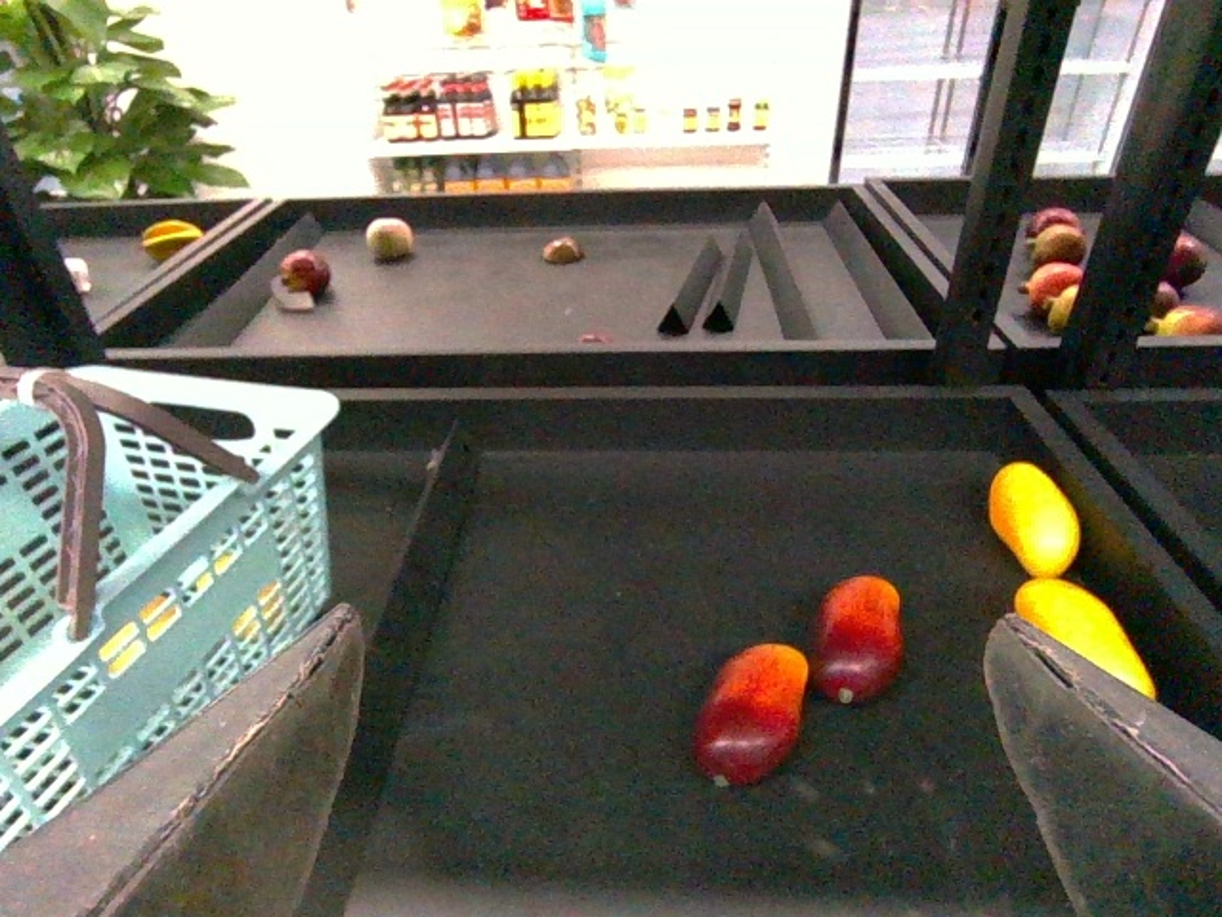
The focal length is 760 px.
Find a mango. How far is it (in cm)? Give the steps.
Pixel: (1033, 516)
Edge pixels: (1004, 543), (1063, 495)
Size in pixels = sqrt((1063 - 1004)^2 + (543 - 495)^2) = 76 px
Physical size ≈ 6.6 cm
Depth = focal length * physical size / size in pixels = 760 * 6.6 / 76 = 66.0 cm
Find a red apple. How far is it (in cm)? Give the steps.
Pixel: (302, 268)
Edge pixels: (279, 266), (329, 276)
Size in pixels = sqrt((329 - 279)^2 + (276 - 266)^2) = 51 px
Physical size ≈ 8.1 cm
Depth = focal length * physical size / size in pixels = 760 * 8.1 / 51 = 120.7 cm
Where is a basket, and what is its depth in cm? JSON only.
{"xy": [197, 577], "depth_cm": 46.6}
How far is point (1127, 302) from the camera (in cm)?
77.9
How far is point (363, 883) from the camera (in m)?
0.469
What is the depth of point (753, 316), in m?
1.159
